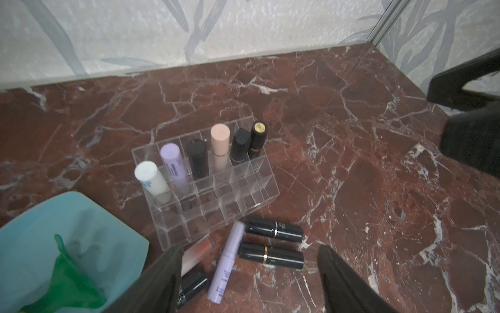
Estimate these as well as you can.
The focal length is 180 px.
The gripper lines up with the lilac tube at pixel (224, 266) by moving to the left.
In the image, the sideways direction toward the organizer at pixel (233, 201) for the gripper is left.
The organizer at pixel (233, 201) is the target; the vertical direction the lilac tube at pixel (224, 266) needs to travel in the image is up.
